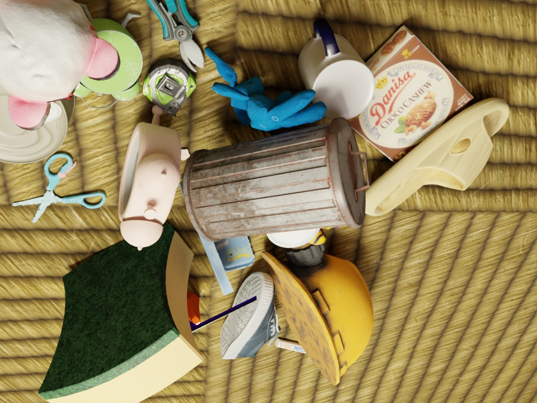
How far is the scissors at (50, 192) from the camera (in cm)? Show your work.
Opposite edges: (76, 163), (34, 214)
Physical span parallel to the image plane ≈ 9.6 cm
Span in pixels = √((76 − 34)² + (214 − 163)²) = 66 px
Focal length ≈ 510 px
Distance = focal length × physical span ÷ span in pixels = 510 × 9.6 ÷ 66 = 74.2 cm
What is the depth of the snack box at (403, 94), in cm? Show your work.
Opposite edges: (360, 136), (439, 61)
Physical span parallel to the image plane ≈ 15.3 cm
Span in pixels = √((439 − 360)² + (136 − 61)²) = 109 px
Distance = focal length × physical span ÷ span in pixels = 510 × 15.3 ÷ 109 = 71.6 cm
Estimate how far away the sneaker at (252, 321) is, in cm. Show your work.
Opposite edges: (251, 273), (251, 357)
Physical span parallel to the image plane ≈ 14.9 cm
Span in pixels = 357 − 273 = 84 px
Distance = focal length × physical span ÷ span in pixels = 510 × 14.9 ÷ 84 = 90.5 cm
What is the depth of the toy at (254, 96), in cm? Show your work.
Opposite edges: (209, 57), (325, 105)
Physical span parallel to the image plane ≈ 15.5 cm
Span in pixels = √((325 − 209)² + (105 − 57)²) = 126 px
Distance = focal length × physical span ÷ span in pixels = 510 × 15.5 ÷ 126 = 62.7 cm
